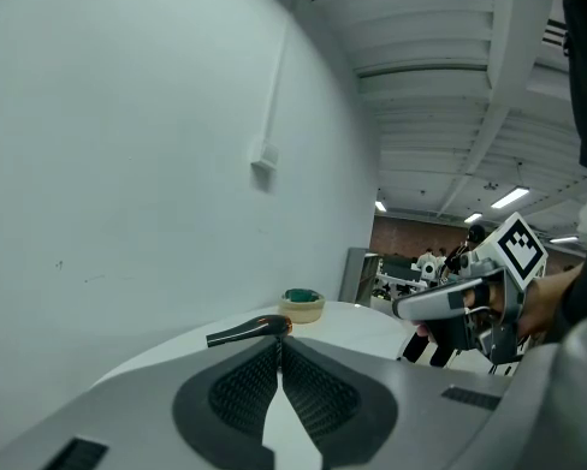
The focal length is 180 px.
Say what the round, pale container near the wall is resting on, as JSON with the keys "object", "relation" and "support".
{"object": "round pale container", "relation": "on", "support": "white table"}
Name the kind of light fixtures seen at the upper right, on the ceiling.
long white strip lights
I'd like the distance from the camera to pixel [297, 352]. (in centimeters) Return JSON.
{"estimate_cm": 8.4}
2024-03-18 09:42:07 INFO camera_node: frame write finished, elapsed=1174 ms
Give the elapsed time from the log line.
1174 ms
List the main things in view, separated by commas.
white table, black and orange handheld object, round container, white wall, gripper, square black-and-white marker, ceiling lights
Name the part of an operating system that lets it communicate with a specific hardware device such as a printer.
device driver
